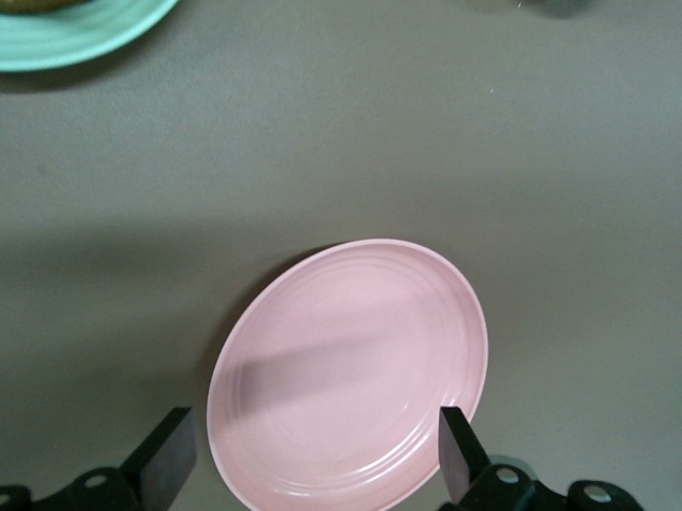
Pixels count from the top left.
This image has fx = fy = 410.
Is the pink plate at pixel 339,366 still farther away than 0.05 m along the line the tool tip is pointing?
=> Yes.
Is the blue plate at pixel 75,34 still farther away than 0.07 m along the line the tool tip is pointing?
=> No.
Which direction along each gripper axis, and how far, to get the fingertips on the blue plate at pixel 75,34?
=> Left 4.3 in, up 6.3 in and forward 1.3 in.
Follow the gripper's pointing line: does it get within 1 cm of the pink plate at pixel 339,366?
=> No.
